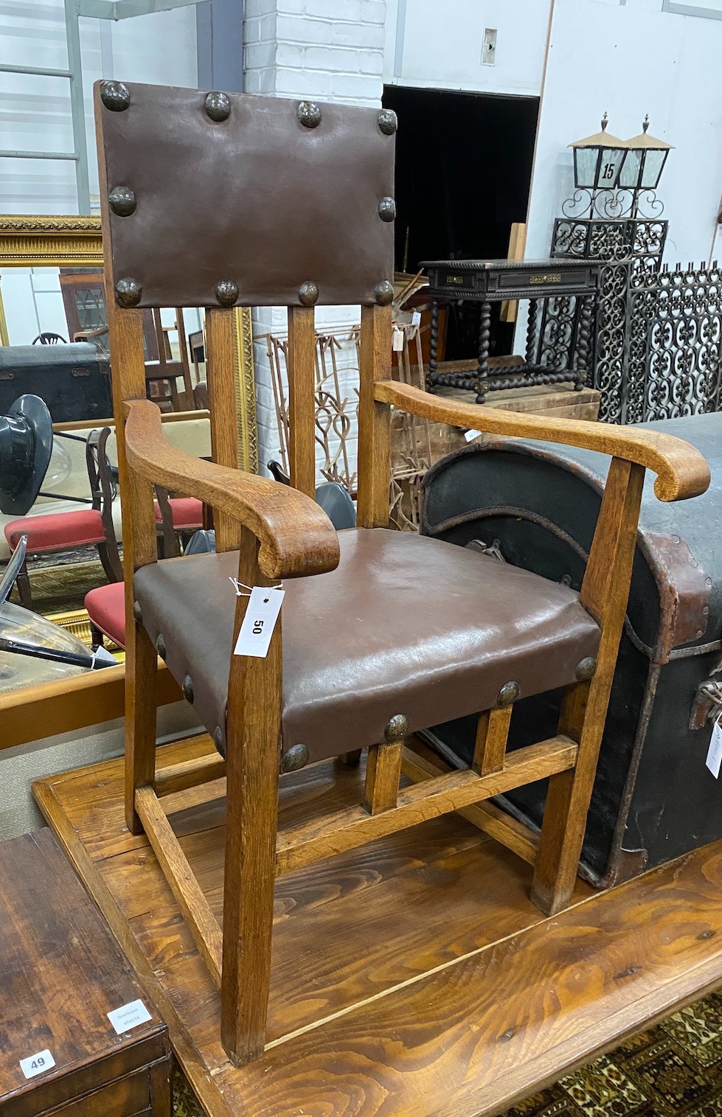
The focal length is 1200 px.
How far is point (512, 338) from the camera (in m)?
5.227
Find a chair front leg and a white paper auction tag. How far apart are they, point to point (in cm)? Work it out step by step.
Chair front leg: at (251, 841), depth ~ 139.0 cm
White paper auction tag: at (259, 621), depth ~ 129.8 cm
Difference in the image plane ~ 25.9 cm
Depth difference = 139.0 - 129.8 = 9.2 cm
Distance = sqrt(difference in the image plane**2 + depth difference**2) = sqrt(25.9**2 + 9.2**2) = 27.5 cm
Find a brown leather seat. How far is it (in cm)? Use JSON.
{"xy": [375, 635], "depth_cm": 145.6}
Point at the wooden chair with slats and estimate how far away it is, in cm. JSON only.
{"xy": [350, 585], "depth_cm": 160.3}
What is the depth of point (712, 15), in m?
5.327
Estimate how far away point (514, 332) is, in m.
5.222
